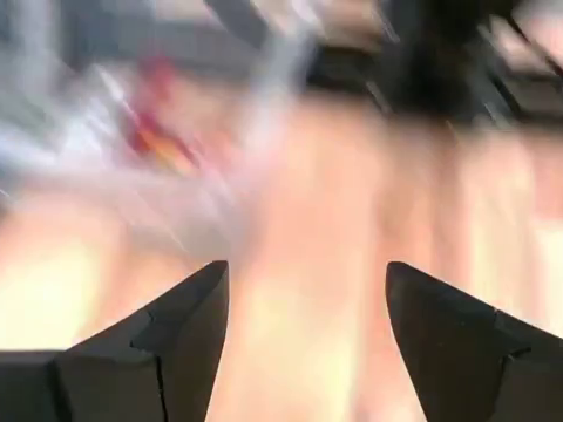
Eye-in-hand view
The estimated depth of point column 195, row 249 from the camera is 31.6cm.
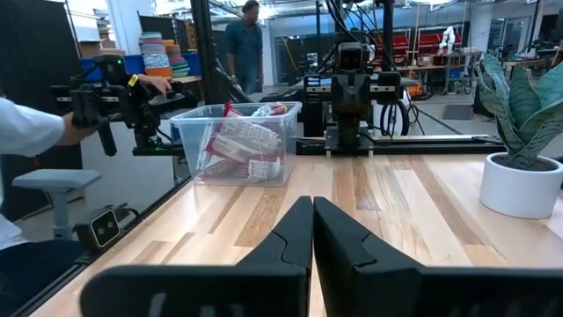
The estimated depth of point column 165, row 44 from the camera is 282.1cm.
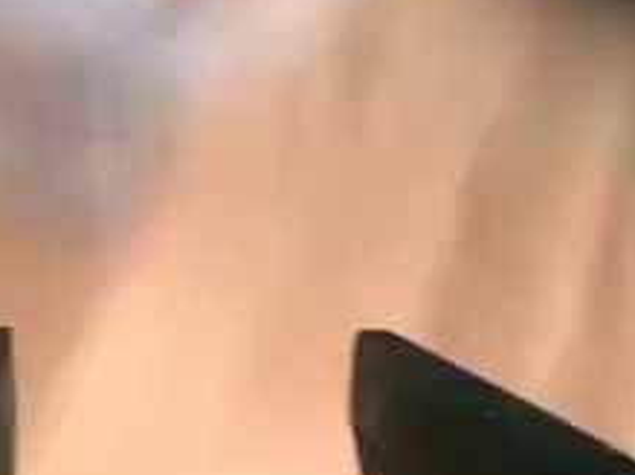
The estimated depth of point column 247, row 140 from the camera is 33.1cm.
